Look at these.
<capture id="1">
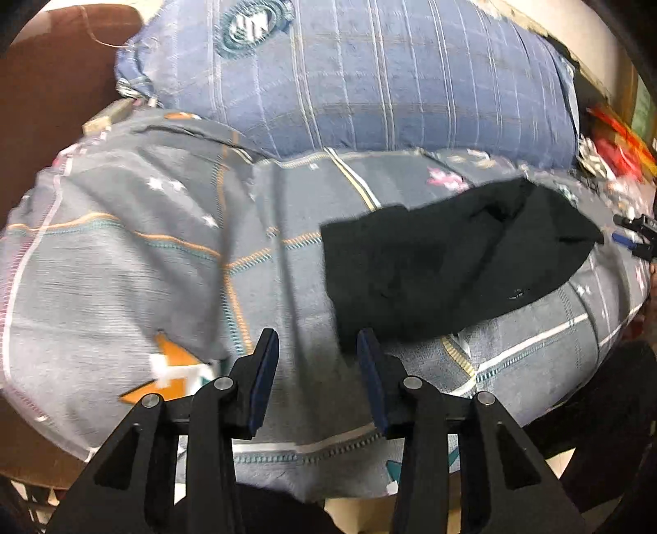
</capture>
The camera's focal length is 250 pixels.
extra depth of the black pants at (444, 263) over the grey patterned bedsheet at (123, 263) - 7.4 cm
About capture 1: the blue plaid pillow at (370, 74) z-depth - 35.3 cm
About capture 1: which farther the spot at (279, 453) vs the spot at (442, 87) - the spot at (442, 87)
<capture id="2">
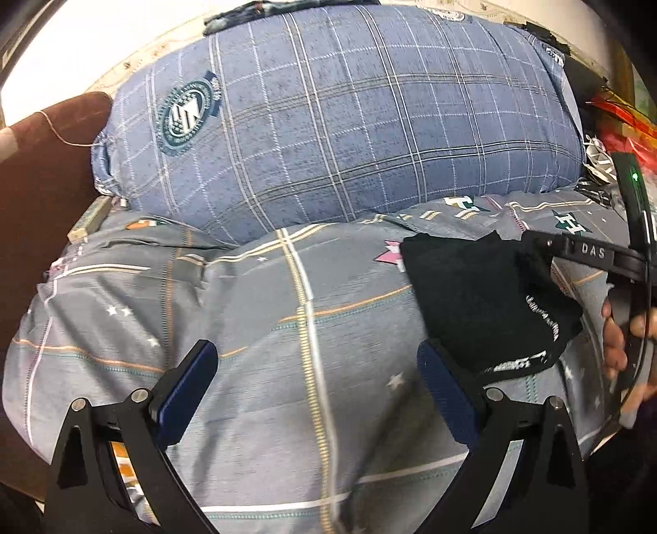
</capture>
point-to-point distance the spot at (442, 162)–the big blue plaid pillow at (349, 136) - 18.4 cm
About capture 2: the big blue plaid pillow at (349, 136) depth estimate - 38.9 cm
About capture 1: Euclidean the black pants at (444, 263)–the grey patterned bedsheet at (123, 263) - 28.9 cm
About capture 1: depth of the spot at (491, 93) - 36.6 cm
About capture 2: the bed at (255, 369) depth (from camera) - 25.8 cm
